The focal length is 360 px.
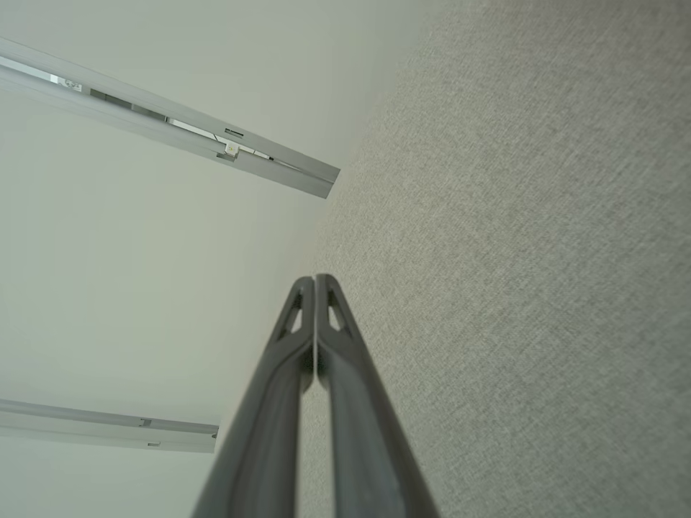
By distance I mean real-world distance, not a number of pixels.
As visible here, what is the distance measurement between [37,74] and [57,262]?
407 millimetres

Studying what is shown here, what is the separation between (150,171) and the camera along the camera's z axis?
2.195 ft

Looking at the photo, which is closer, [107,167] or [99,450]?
[107,167]

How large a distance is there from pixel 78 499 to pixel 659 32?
1.623 meters

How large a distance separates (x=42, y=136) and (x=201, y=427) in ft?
3.431

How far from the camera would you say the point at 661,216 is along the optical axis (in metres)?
0.136

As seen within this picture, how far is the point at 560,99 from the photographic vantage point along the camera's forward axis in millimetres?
181

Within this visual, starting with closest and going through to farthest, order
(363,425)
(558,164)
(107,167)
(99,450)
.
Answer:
(363,425) → (558,164) → (107,167) → (99,450)

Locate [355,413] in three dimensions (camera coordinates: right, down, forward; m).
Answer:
(0.002, 0.028, 0.065)

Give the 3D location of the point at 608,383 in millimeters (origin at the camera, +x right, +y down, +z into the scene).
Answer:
(95, 45, 138)

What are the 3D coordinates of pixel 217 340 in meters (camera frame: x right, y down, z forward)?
(-0.371, 0.237, 0.985)

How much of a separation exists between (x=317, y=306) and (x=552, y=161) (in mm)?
147

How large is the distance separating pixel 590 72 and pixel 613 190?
62 millimetres

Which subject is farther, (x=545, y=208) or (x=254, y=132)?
(x=254, y=132)

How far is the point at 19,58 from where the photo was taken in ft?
1.669

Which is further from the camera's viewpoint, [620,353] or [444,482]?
[444,482]

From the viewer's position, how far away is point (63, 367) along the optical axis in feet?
3.004

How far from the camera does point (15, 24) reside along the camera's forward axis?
0.483m

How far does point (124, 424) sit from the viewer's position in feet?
3.523

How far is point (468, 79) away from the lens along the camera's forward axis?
0.248 m

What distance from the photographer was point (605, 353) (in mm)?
141

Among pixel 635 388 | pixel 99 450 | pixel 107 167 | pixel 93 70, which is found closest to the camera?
pixel 635 388

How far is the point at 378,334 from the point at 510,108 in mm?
162
